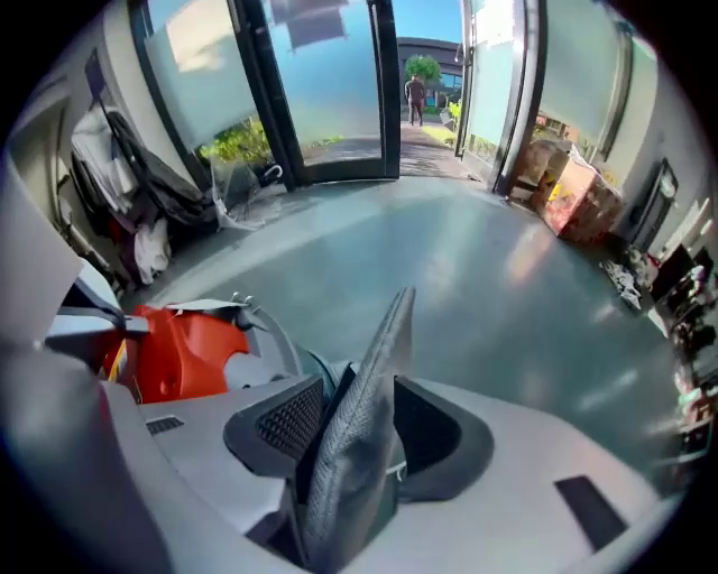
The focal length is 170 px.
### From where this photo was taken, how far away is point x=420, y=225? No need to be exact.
Around 76 cm.

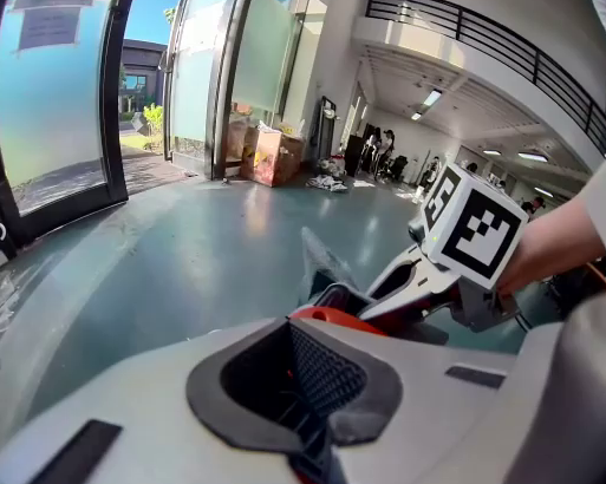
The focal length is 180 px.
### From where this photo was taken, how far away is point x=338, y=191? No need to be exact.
Around 208 cm.

